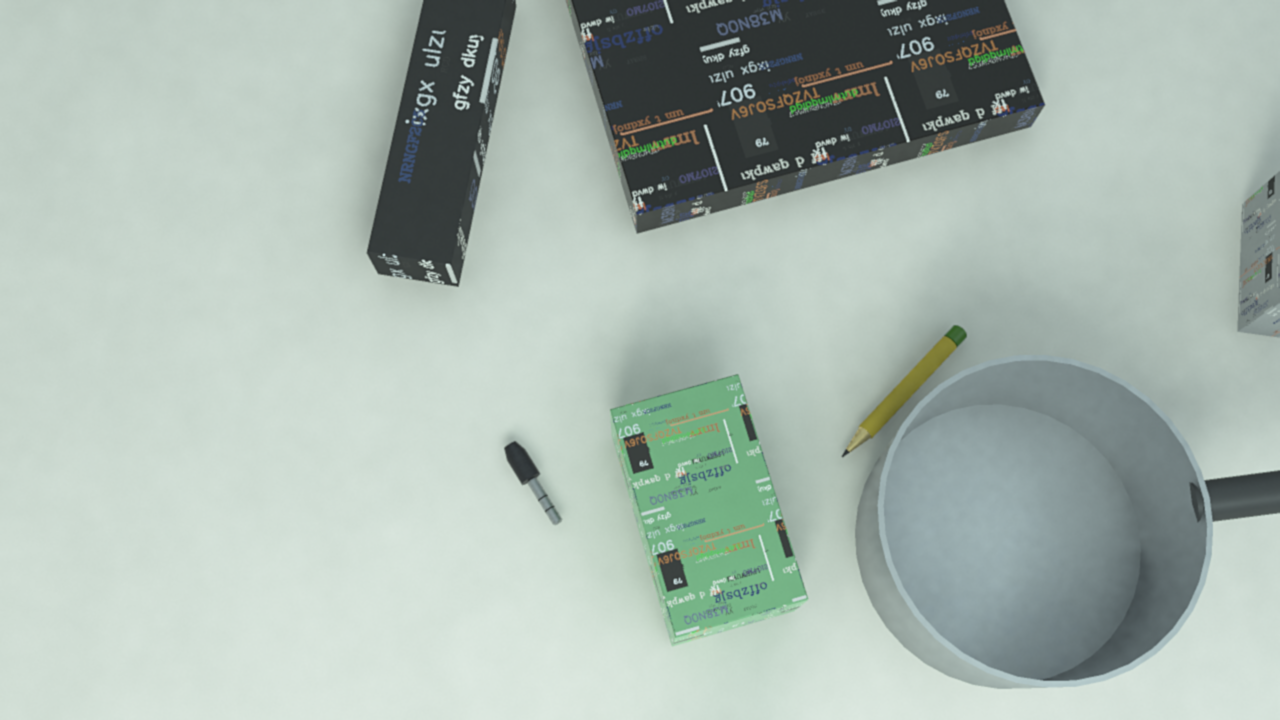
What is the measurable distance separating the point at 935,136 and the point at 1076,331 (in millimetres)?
143

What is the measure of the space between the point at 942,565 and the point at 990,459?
6.8 cm

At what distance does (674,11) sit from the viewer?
0.868 m

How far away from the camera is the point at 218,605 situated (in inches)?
31.86

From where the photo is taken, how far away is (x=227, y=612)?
80.8 centimetres

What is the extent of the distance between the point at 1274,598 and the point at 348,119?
2.012 ft

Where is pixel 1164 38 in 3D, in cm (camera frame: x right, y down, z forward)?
(33.0, -20.2, 90.2)

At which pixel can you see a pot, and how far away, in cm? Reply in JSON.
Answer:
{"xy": [1041, 525], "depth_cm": 81.9}

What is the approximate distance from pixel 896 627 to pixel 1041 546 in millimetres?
103

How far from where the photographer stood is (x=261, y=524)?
2.694 ft

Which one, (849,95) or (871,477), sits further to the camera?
(849,95)

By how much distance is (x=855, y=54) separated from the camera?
861 millimetres

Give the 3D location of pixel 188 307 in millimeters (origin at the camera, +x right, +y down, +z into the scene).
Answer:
(-269, -31, 854)

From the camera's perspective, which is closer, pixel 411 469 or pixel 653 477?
pixel 653 477

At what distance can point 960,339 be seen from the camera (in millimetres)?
842

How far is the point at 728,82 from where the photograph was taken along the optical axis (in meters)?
0.856

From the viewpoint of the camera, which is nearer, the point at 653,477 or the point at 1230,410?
the point at 653,477

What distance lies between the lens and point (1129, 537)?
2.681ft

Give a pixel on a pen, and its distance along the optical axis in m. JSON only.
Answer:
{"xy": [907, 387], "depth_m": 0.833}
